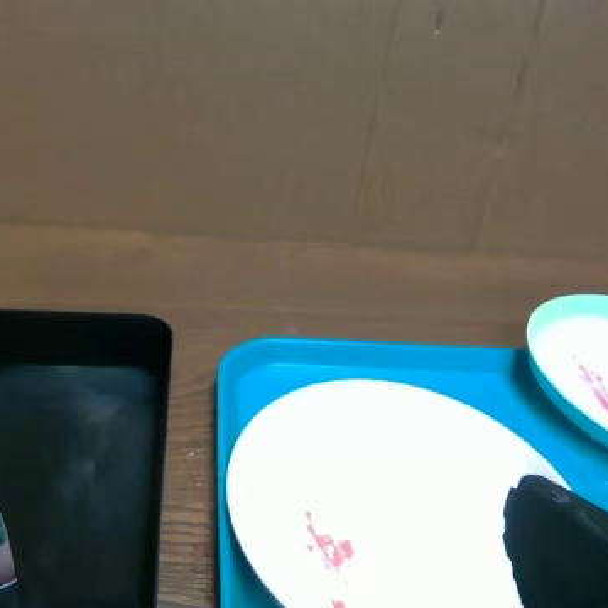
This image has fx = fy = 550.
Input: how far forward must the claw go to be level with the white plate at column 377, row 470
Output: 174 mm.
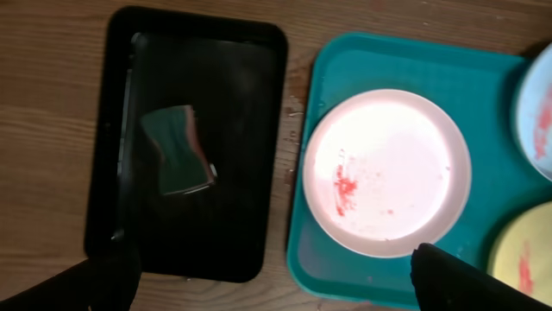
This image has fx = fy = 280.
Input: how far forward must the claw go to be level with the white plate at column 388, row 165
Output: 218 mm.
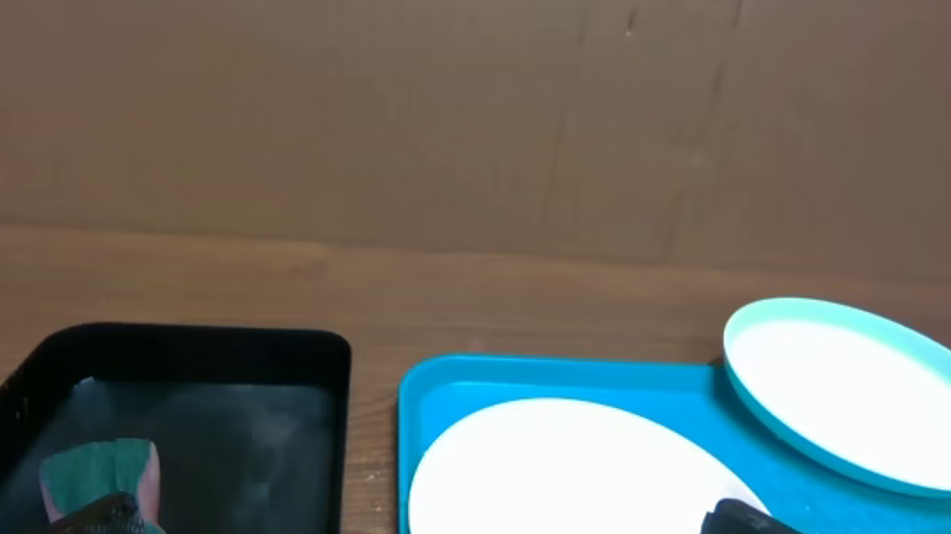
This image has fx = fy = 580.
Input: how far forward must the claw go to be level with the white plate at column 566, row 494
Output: 174 mm.
